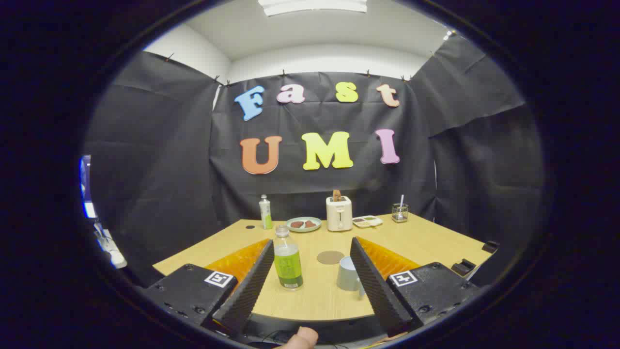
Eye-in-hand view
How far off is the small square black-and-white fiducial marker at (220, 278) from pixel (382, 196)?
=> Approximately 111.5 cm.
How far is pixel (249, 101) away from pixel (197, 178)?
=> approx 80.9 cm
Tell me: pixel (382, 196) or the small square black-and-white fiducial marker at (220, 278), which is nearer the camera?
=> Pretty sure it's the small square black-and-white fiducial marker at (220, 278).
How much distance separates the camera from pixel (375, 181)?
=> Approximately 103.4 cm.
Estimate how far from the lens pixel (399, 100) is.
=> Somewhere near 106.1 cm.
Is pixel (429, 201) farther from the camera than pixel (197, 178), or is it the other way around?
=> Pixel (429, 201) is further.
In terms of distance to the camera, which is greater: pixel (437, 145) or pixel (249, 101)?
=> Pixel (249, 101) sits farther back.
